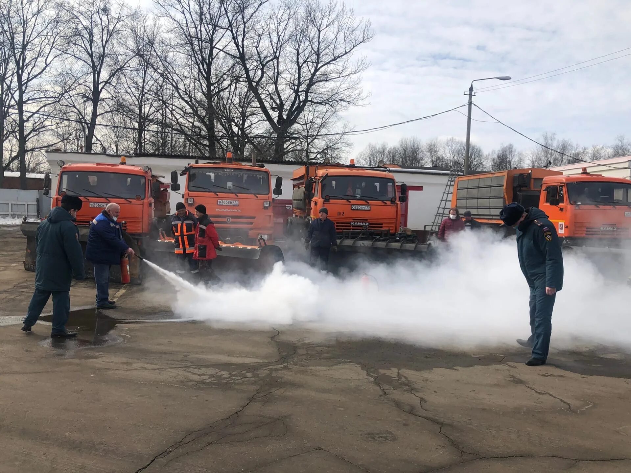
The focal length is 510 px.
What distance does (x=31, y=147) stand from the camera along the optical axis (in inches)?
1523

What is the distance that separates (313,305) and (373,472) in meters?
5.16

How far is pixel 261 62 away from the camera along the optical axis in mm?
33906

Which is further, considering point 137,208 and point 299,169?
point 299,169

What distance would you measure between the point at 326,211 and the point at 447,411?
6.71 m

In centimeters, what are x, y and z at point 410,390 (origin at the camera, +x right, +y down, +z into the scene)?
(91, 148, 492)

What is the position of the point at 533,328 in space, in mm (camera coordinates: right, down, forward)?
(2724, 1156, 6426)

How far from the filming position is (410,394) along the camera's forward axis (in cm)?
480

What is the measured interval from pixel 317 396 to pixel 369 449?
105 cm

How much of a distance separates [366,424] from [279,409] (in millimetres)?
753

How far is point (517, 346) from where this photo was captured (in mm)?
6660

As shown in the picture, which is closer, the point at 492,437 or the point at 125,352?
the point at 492,437

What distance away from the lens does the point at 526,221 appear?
638 cm

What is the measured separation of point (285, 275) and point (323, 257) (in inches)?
83.9

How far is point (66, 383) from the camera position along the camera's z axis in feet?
15.9

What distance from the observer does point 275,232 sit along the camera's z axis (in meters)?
16.3

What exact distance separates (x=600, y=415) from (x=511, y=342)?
2.43m

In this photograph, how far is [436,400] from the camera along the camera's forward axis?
4668mm

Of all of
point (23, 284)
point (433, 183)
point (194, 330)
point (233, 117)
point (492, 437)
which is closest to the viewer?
point (492, 437)

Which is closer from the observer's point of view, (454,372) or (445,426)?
(445,426)

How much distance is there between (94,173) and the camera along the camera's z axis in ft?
39.7

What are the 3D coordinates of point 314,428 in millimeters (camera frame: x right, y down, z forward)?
(-6, 1491, 3982)

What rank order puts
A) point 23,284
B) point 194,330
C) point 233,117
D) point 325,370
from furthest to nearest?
point 233,117 → point 23,284 → point 194,330 → point 325,370
